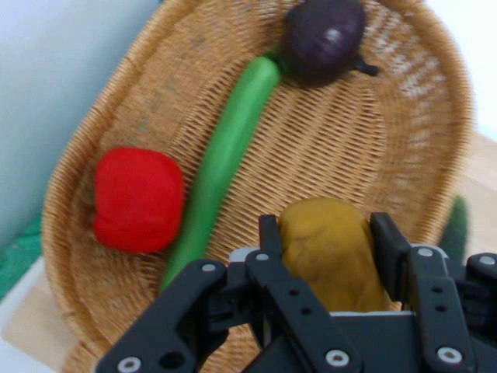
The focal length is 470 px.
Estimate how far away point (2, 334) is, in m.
0.365
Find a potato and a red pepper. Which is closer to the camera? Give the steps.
Potato: at (334, 252), depth ≈ 17.2 cm
Red pepper: at (139, 200), depth ≈ 32.4 cm
Compare the depths: 17.2 < 32.4
Answer: potato
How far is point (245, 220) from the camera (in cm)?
39.3
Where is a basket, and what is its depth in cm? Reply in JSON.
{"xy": [418, 141], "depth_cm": 39.3}
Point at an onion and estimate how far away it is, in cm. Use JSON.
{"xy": [324, 36], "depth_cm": 36.8}
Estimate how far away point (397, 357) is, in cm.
10.2
